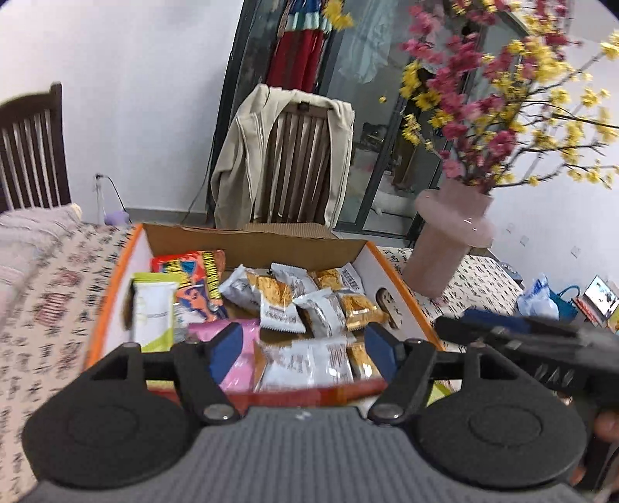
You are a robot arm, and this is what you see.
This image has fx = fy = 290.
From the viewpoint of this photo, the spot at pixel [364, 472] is 41 millimetres away.
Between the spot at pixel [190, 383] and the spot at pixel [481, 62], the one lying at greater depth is the spot at pixel [481, 62].
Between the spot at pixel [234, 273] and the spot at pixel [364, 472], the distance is 326 millimetres.
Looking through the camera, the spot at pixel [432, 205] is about 406 millimetres away.
